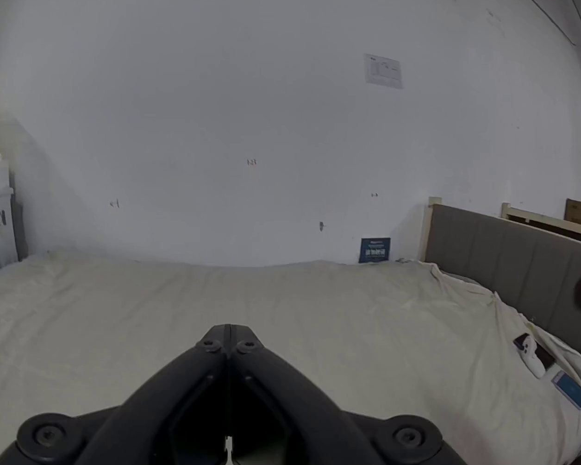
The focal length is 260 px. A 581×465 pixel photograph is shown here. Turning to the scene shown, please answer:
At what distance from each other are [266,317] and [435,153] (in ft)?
4.03

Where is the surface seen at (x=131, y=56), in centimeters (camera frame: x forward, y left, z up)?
(86.7, 69.4, 82.1)

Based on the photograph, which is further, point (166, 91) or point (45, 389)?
point (166, 91)

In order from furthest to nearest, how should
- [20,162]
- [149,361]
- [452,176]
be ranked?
[452,176] > [20,162] > [149,361]

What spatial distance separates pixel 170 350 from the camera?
52.2 centimetres

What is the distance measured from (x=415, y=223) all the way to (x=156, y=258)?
133.3 centimetres

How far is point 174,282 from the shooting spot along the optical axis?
88.4cm

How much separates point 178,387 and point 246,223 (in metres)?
1.11

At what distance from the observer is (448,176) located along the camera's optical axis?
133.8 cm

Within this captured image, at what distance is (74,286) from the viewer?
2.235 feet

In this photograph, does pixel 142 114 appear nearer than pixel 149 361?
No

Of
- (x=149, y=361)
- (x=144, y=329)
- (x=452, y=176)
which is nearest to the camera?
(x=149, y=361)

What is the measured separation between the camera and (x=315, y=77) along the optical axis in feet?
3.53

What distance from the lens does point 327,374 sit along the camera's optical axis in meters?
0.53

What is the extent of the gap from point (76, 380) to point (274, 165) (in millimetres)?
1048

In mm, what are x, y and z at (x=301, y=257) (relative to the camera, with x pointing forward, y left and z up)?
(1254, -55, -118)

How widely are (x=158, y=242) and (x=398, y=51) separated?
61.98 inches

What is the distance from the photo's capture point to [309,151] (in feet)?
3.77

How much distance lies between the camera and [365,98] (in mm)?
1146

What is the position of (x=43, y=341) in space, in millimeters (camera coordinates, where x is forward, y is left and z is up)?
(400, 571, -288)

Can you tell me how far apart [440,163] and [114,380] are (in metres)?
1.64

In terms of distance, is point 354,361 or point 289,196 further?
point 289,196

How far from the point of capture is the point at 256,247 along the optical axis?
1.20 metres
